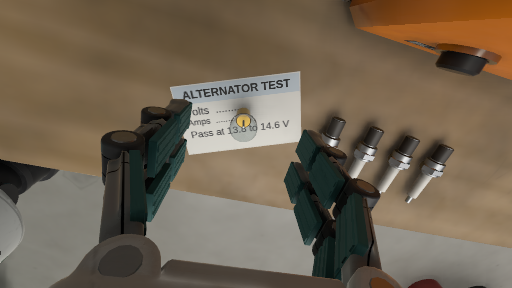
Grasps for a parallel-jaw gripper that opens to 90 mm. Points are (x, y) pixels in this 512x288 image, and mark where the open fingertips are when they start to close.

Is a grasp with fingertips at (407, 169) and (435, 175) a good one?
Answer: Yes

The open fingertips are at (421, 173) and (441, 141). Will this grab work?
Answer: No

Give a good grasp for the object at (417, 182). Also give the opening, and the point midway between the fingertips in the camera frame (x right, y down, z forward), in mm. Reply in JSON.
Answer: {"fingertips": [[406, 163], [446, 167]], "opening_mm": 54, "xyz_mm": [206, 26, 264]}

